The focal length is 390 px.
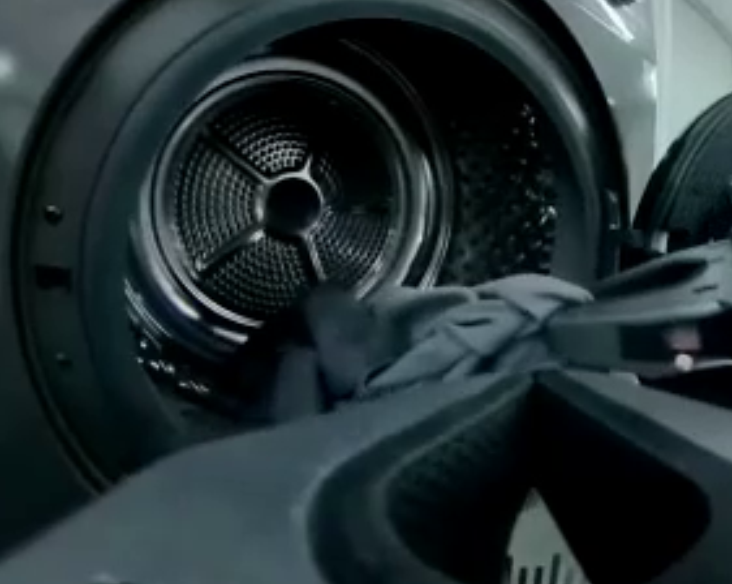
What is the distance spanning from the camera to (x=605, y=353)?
158mm

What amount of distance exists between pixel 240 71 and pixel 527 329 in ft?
1.96

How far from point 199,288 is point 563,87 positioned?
0.61 metres

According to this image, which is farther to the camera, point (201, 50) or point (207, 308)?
point (207, 308)

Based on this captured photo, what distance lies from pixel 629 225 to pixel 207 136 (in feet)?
2.02

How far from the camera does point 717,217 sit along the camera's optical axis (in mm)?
262

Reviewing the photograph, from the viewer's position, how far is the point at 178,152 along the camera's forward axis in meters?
0.61

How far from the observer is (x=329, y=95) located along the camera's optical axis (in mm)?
646

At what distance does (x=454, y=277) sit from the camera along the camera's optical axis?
30.09 inches

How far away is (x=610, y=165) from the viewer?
316mm

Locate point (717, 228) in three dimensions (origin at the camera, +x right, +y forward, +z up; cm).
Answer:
(31.6, 26.3, 4.2)

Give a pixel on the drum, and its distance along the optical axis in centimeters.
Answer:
(280, 204), 68.0 centimeters

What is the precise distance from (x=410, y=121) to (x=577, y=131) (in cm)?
44.6

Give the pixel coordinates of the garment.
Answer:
(451, 327)

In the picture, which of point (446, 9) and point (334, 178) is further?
point (334, 178)

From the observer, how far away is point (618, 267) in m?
0.34

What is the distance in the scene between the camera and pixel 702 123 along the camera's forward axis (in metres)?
0.27

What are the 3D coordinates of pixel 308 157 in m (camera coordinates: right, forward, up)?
(-0.106, 0.674, 0.221)

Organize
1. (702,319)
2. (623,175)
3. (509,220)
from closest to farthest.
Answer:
(702,319) < (623,175) < (509,220)
